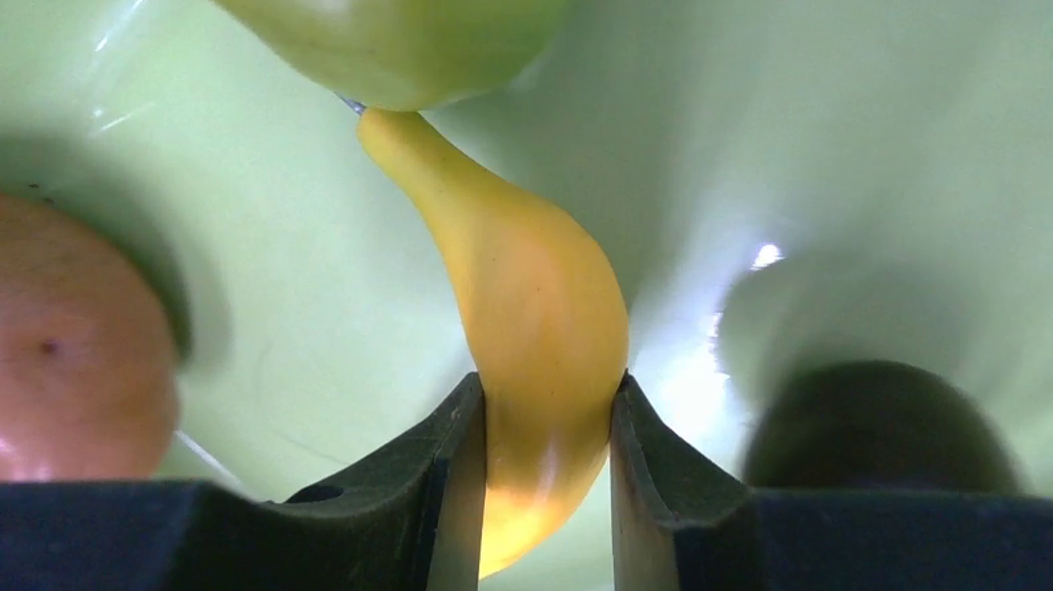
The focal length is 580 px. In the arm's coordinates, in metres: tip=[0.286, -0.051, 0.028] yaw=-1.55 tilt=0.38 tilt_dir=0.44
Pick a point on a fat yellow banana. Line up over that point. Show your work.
Fat yellow banana: at (538, 296)
Where the gripper would land: (565, 347)
Error right in the image ≈ 0.002 m
Error up in the image ≈ 0.036 m
Image right, in the arm's axes = (cos(yaw), sin(yaw)) = (cos(-1.55), sin(-1.55)) = (0.021, -1.000)
Image up, in the arm's axes = (-sin(yaw), cos(yaw)) = (1.000, 0.021)
Move = error right · image right + error up · image up = 0.002 · (0.021, -1.000) + 0.036 · (1.000, 0.021) = (0.036, -0.001) m
Target = tip + move = (0.286, -0.051) + (0.036, -0.001) = (0.322, -0.052) m
Length of the move = √(0.036² + (-0.001)²) = 0.036 m
Lined up to begin with (within 0.02 m)? 0.036 ≥ 0.02, so no
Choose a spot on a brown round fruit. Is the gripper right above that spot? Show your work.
Brown round fruit: at (88, 348)
Where the gripper would land: (565, 347)
Error right in the image ≈ -0.117 m
Error up in the image ≈ 0.009 m
Image right, in the arm's axes = (cos(yaw), sin(yaw)) = (cos(-1.55), sin(-1.55)) = (0.021, -1.000)
Image up, in the arm's axes = (-sin(yaw), cos(yaw)) = (1.000, 0.021)
Move = error right · image right + error up · image up = -0.117 · (0.021, -1.000) + 0.009 · (1.000, 0.021) = (0.007, 0.117) m
Target = tip + move = (0.286, -0.051) + (0.007, 0.117) = (0.293, 0.066) m
Length of the move = √(0.007² + 0.117²) = 0.117 m
Lined up (within 0.02 m)? 0.117 ≥ 0.02, so no
